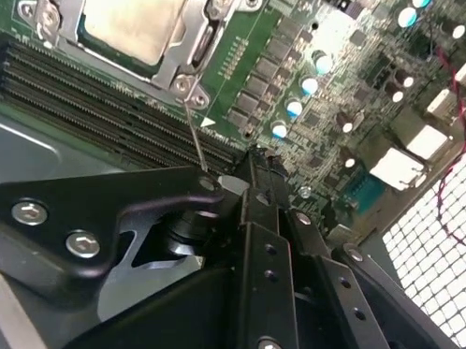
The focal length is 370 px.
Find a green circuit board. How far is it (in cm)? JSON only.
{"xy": [368, 44], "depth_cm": 18.1}
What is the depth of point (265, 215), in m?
0.112
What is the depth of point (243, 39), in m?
0.182
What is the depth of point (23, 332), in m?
0.065
